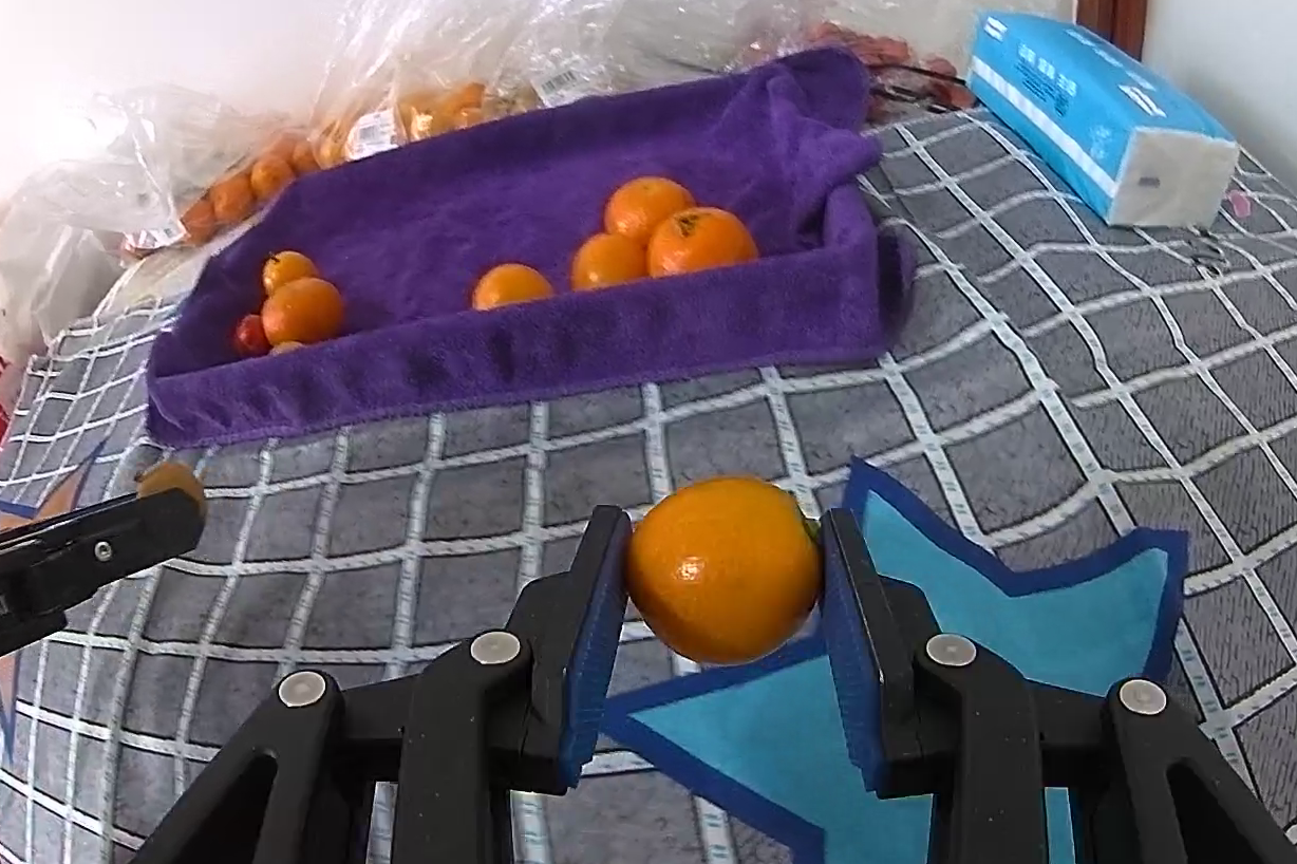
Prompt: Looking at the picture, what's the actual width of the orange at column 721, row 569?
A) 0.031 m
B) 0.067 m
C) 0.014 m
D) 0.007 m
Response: A) 0.031 m

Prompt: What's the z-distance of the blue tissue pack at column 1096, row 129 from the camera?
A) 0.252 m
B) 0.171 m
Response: A) 0.252 m

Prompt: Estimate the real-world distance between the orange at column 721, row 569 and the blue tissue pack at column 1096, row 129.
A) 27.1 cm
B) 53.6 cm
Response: A) 27.1 cm

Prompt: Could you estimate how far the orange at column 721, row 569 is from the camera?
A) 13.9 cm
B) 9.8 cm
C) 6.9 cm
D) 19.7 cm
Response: B) 9.8 cm

